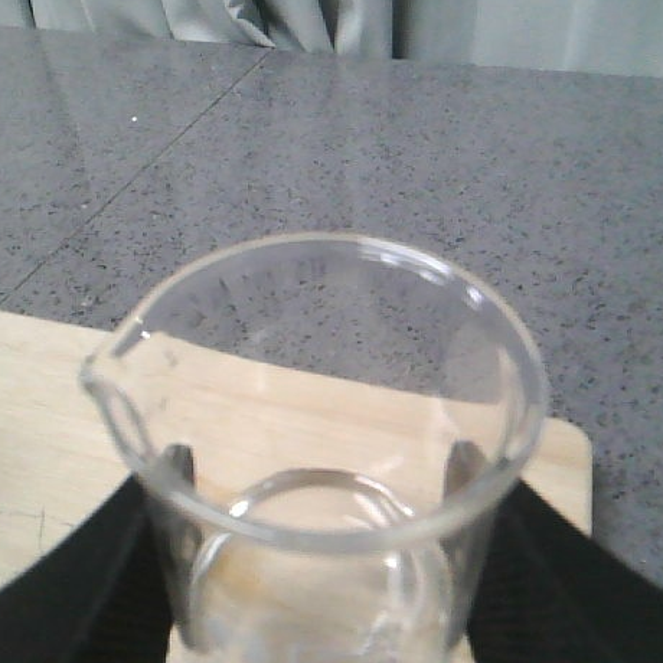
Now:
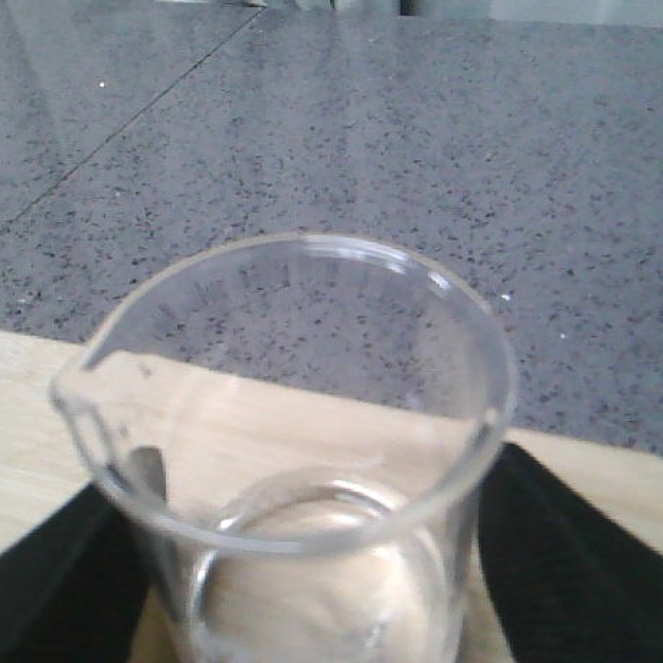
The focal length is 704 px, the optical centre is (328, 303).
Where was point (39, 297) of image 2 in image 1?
[97, 301]
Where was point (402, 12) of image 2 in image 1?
[394, 55]
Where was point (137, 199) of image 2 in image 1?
[171, 221]
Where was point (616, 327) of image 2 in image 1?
[551, 331]
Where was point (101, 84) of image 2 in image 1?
[133, 118]
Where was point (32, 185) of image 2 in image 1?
[83, 208]
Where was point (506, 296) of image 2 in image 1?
hidden
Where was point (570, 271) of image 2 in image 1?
[520, 286]
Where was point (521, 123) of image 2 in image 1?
[491, 161]
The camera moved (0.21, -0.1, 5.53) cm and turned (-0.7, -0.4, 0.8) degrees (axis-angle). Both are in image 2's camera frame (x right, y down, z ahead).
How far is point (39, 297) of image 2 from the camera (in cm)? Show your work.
Match in image 1: (97, 301)
Lens distortion: small
Without the rotation = (97, 301) rotated by (0.7, 0.4, -0.8) degrees = (102, 296)
Shift in x = 102 - 39 = 63 px
Pixels from centre = 102 - 328 = -226 px
Depth = (focal length * move right - pixels from centre * move ahead) / shift = (704 * 0.21 - (-226) * 5.53) / 63 = (147.84 - (-1249.78)) / 63 = 1397.62 / 63 = 22.2 cm
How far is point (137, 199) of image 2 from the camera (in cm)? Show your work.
Match in image 1: (171, 221)
Lens distortion: small
Without the rotation = (171, 221) rotated by (0.7, 0.4, -0.8) degrees = (175, 215)
Shift in x = 175 - 137 = 38 px
Pixels from centre = 175 - 328 = -153 px
Depth = (focal length * move right - pixels from centre * move ahead) / shift = (704 * 0.21 - (-153) * 5.53) / 38 = (147.84 - (-846.09)) / 38 = 993.93 / 38 = 26.2 cm
